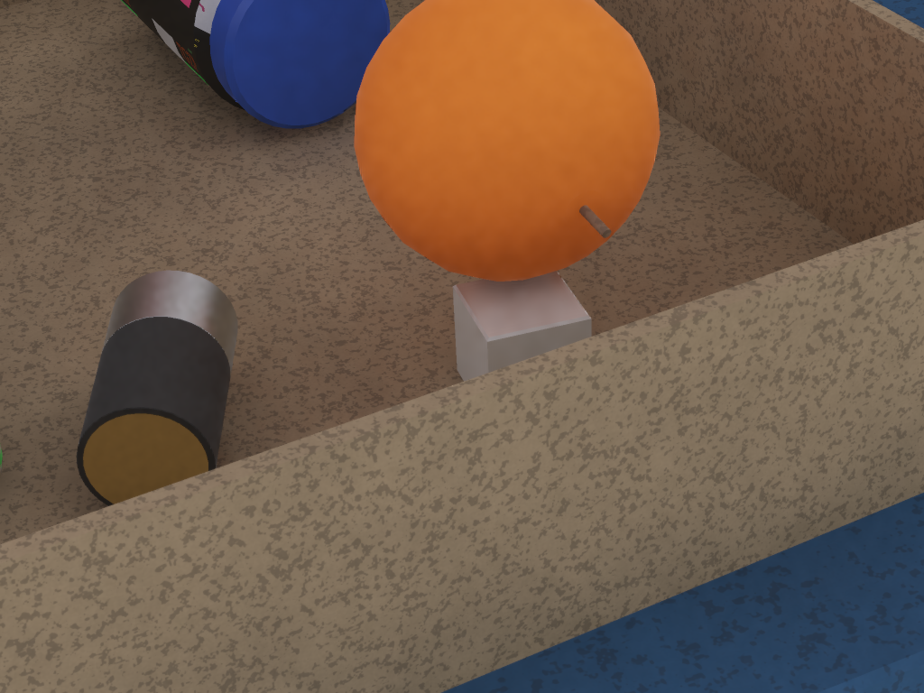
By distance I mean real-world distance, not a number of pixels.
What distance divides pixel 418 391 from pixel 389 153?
0.073 metres

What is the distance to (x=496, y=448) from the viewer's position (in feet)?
1.384

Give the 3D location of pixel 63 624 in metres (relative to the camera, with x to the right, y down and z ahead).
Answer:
(-0.075, 0.052, 0.389)

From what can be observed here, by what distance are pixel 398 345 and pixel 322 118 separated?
0.126 meters

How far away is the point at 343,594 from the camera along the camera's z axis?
421 mm

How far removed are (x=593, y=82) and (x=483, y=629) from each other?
0.133 m

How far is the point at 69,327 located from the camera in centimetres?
57.2

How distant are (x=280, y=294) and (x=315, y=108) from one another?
0.095m

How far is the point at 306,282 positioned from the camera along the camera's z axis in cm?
58.5

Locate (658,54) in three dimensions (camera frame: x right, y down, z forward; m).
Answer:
(0.062, -0.093, 0.654)

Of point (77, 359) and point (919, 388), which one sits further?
point (77, 359)

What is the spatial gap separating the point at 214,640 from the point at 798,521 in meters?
0.147

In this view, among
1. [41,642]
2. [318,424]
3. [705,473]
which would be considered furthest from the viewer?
[318,424]

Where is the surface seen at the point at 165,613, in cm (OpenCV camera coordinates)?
(-5.7, 5.2, 40.0)

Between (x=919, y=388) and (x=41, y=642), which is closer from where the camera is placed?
(x=41, y=642)

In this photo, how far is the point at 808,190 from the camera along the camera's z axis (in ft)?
1.976

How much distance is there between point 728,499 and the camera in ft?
1.527

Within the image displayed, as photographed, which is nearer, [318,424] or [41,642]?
[41,642]

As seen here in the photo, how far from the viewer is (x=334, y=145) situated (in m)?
0.652

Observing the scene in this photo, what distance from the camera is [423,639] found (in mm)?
439

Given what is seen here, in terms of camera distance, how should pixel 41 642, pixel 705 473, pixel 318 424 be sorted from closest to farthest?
pixel 41 642, pixel 705 473, pixel 318 424

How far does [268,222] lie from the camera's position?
61.4cm

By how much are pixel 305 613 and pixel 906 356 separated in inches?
6.02
